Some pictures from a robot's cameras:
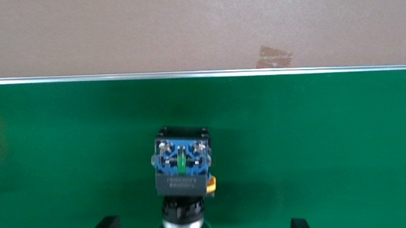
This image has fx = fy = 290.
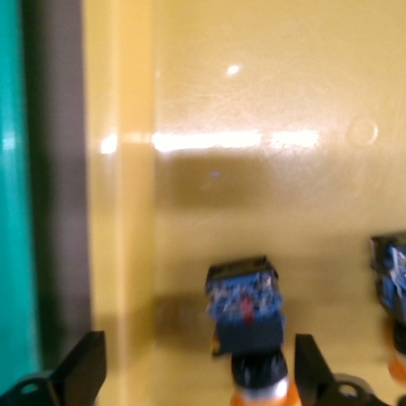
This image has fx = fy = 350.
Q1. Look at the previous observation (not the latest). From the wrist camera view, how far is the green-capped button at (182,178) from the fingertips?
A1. 3.2 centimeters

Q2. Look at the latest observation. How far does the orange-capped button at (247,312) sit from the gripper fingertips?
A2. 2.6 centimeters

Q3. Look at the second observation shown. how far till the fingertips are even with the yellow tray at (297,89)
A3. 2.8 centimeters

